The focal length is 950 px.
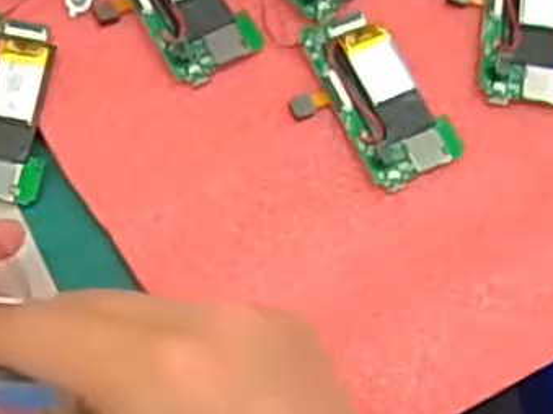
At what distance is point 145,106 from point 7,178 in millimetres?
60

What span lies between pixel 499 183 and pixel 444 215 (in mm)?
25

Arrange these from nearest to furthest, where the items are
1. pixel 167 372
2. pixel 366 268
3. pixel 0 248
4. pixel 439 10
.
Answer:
1. pixel 167 372
2. pixel 0 248
3. pixel 366 268
4. pixel 439 10

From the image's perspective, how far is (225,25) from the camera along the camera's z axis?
37.9 cm

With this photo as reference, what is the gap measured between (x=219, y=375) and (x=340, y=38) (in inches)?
7.34

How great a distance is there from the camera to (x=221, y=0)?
38.3 cm

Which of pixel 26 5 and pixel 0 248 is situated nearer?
pixel 0 248

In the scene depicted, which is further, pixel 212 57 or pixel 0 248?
pixel 212 57

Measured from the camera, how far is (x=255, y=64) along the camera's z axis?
376mm

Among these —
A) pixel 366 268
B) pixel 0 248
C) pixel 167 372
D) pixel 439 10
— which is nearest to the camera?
pixel 167 372

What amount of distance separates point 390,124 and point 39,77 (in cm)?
13.5

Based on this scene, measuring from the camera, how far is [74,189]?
1.176 ft

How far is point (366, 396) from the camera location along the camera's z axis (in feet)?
1.099

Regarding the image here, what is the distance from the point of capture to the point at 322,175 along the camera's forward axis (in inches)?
14.36

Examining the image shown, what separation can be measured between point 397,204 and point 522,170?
0.051 m

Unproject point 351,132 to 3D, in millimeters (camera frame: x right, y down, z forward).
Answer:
(28, -28, 368)

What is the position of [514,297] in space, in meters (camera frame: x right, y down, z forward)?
(0.087, 0.034, 0.354)

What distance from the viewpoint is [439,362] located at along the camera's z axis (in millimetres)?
343

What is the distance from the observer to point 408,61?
38.6 cm

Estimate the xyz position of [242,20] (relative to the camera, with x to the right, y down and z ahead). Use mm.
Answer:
(-14, -73, 382)

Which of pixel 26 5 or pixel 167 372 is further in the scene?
pixel 26 5

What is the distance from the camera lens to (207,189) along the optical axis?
0.360 meters

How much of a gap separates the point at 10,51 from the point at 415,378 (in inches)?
7.72
